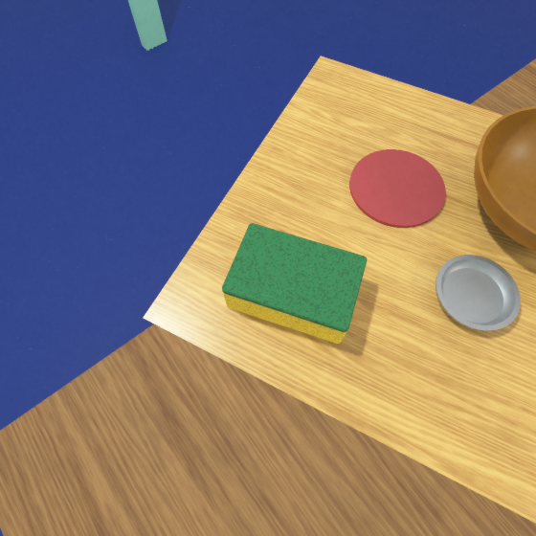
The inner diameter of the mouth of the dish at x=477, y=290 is 6.1 cm.
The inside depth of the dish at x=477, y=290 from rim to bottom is 0.9 cm.
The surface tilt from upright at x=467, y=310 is 90°.
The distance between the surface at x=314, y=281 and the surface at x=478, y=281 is 15.3 cm.
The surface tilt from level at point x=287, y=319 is 90°.
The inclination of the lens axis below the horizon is 64°.
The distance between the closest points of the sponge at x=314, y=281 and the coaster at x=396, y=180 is 6.2 cm.
